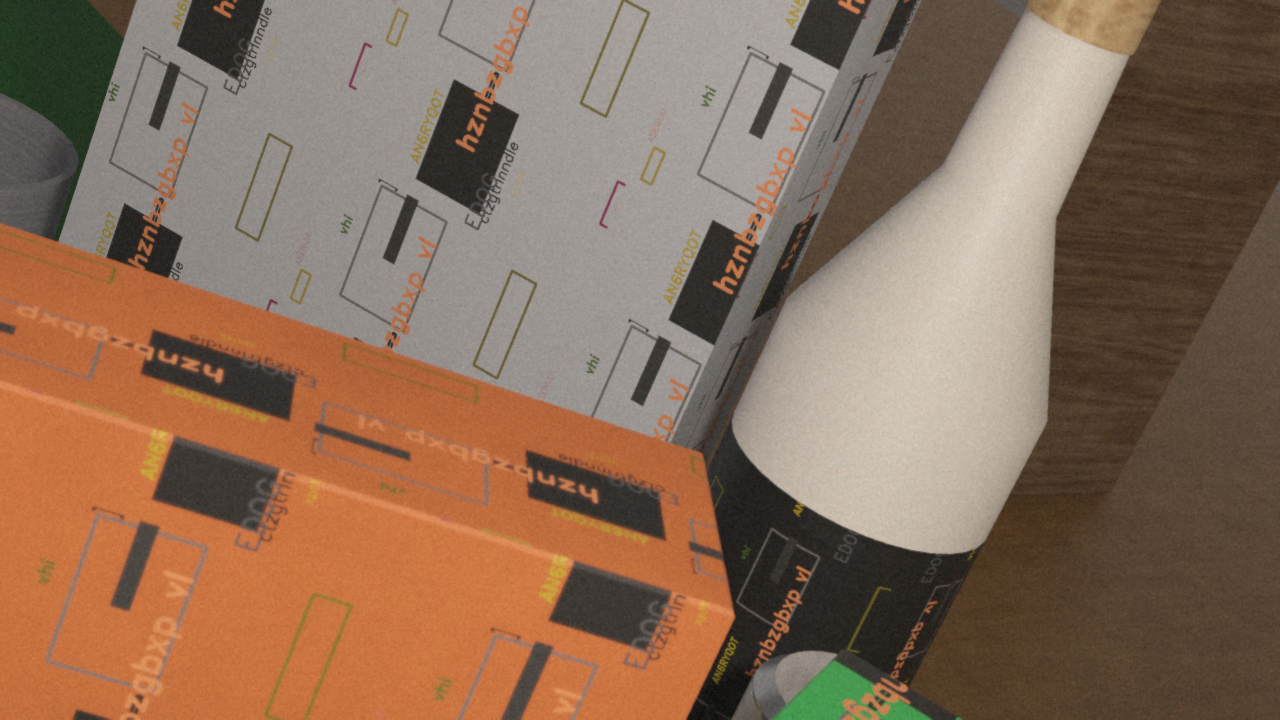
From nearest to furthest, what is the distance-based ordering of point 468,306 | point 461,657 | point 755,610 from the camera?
point 461,657 → point 755,610 → point 468,306

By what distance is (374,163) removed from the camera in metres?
0.674

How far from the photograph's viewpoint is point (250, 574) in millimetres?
397

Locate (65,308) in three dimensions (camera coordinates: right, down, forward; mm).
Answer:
(-99, -9, 410)

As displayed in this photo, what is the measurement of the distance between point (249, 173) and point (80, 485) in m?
0.312

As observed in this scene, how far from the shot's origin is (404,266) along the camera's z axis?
67.8cm

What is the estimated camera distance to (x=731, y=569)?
629 mm

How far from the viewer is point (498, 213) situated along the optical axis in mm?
663

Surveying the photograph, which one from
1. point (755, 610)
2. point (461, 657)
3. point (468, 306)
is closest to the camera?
point (461, 657)

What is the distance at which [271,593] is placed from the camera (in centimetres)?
39.9

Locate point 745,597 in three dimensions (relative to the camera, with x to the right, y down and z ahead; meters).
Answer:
(0.028, 0.062, 0.627)

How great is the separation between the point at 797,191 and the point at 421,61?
11.1 cm

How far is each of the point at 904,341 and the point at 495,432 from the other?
192 mm

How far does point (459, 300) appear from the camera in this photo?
67.4 centimetres

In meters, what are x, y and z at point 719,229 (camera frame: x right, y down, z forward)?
(0.021, -0.035, 0.638)

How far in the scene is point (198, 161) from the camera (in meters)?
0.696

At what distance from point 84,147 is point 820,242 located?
2.885 metres

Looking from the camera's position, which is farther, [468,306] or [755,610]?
[468,306]

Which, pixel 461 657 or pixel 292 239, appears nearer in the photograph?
pixel 461 657

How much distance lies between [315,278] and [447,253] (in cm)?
4.4

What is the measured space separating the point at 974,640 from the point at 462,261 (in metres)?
2.199

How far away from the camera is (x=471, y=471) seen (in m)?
0.415
